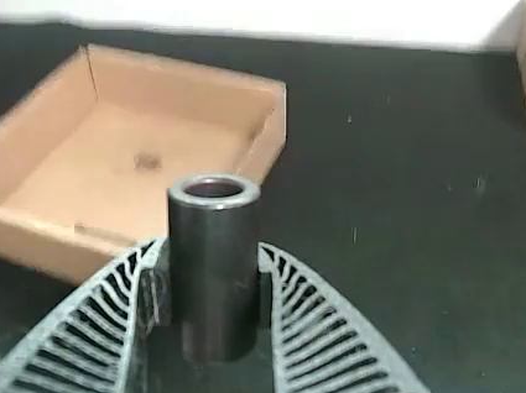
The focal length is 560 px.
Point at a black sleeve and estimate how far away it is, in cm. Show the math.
Pixel: (212, 219)
Edge pixels: (214, 174), (214, 362)
Apparent size = 362 − 174 = 188 px
True size ≈ 4.1 cm
Depth = focal length × true size / apparent size = 560 × 4.1 / 188 = 12.2 cm
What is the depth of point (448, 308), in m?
0.281
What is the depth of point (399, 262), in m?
0.304
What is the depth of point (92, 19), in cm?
52.6
